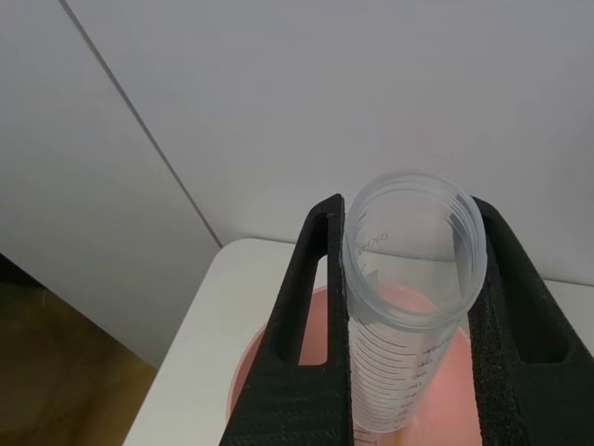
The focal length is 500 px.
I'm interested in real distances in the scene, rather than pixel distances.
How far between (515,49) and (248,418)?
0.218 meters

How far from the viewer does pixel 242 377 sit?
1.018 feet

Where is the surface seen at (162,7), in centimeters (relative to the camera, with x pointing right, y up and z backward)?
(-7.1, 11.5, -27.8)

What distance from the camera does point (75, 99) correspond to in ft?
1.225

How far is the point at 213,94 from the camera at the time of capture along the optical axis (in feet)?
1.052

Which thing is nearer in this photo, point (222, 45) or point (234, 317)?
point (222, 45)

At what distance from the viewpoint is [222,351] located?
410 millimetres

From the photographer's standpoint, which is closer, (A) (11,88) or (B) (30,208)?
(A) (11,88)

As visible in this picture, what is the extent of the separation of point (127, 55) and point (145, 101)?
1.46 inches

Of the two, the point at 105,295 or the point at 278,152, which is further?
the point at 105,295

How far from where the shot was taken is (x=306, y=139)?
0.327 m

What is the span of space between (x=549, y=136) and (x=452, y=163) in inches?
2.39

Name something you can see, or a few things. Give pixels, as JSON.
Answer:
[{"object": "clear graduated test tube", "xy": [406, 302]}]

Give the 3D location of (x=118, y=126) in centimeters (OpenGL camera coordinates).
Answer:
(-12.9, 7.1, -38.4)

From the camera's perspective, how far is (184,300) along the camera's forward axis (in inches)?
26.65

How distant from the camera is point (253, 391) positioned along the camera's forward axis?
76mm

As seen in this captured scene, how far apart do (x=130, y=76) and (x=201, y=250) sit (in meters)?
0.225

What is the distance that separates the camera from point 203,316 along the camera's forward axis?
1.418 ft
